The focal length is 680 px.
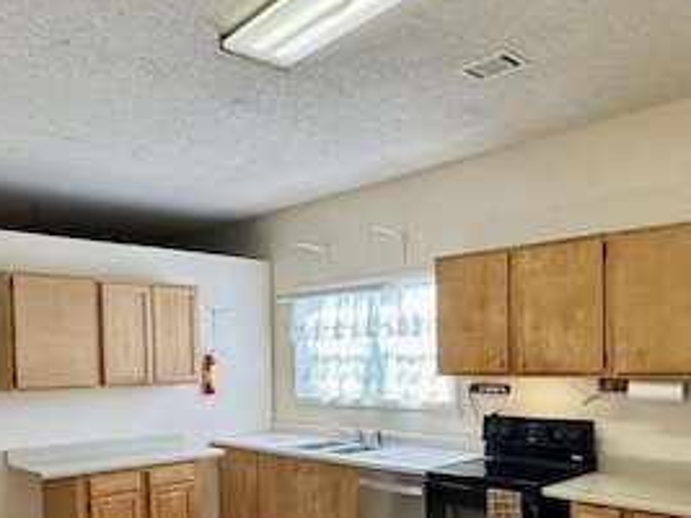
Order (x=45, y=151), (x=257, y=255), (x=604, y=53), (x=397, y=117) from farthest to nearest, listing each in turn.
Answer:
(x=257, y=255) > (x=45, y=151) > (x=397, y=117) > (x=604, y=53)

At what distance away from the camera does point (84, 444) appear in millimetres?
5109

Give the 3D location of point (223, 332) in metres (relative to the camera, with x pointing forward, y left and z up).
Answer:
(5.93, 0.99, -0.68)

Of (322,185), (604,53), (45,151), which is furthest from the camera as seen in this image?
(322,185)

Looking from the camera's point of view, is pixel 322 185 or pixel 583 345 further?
pixel 322 185

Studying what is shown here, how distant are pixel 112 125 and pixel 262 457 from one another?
2510mm

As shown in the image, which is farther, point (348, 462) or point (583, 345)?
point (348, 462)

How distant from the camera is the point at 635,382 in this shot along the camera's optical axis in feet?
11.0

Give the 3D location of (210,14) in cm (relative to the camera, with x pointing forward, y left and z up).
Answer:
(270, 44, 82)

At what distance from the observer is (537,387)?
12.8 ft

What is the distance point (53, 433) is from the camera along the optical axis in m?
5.00

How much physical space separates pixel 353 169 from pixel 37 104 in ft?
6.12

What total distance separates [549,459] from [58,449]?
3.46 meters

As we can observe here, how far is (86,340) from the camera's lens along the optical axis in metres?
5.01

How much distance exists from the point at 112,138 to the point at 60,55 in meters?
1.06

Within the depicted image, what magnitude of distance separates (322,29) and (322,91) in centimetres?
75

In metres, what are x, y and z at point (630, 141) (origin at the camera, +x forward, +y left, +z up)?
(3.61, -1.54, 0.60)

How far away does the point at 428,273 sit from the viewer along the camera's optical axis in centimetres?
470

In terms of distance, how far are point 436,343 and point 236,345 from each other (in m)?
2.24

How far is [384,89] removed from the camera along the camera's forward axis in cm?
336

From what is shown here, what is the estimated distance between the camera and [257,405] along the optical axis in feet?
19.8

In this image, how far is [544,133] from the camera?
398 centimetres

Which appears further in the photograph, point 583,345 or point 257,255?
point 257,255
